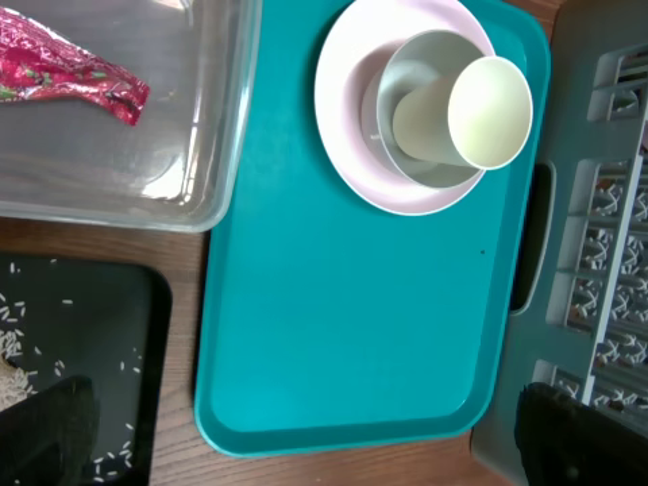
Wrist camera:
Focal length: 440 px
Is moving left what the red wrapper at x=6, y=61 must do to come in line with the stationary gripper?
no
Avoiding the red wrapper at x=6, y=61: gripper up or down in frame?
down
